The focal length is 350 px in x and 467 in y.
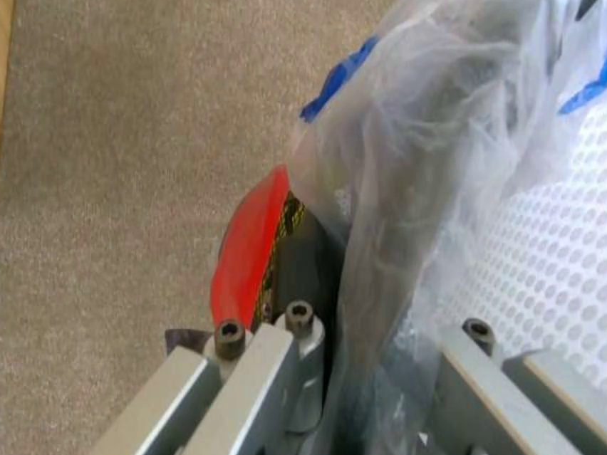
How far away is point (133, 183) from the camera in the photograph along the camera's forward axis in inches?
16.64

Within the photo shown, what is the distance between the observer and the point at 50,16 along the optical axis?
40.2 centimetres

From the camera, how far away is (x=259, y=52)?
0.51 metres

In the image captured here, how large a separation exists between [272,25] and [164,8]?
15.4 cm

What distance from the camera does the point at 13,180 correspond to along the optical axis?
1.230 ft

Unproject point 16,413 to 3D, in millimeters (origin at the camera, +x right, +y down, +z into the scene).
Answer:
(-303, 148, 356)

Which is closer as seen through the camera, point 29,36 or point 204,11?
point 29,36

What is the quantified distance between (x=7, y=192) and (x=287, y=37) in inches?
15.40

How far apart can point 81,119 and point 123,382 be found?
239 mm

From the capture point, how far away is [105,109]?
16.32 inches

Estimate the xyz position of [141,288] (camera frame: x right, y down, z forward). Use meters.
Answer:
(-0.198, 0.056, 0.419)

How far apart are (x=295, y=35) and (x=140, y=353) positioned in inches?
15.92

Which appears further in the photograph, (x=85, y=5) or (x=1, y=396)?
(x=85, y=5)

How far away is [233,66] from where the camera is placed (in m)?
0.49

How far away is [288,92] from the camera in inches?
20.81

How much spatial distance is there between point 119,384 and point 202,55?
1.090 feet

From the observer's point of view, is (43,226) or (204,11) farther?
(204,11)

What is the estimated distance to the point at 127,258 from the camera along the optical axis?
0.41 metres

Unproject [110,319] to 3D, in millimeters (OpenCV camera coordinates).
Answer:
(-228, 81, 401)

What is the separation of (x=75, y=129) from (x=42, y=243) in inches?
4.12

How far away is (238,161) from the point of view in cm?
48.6
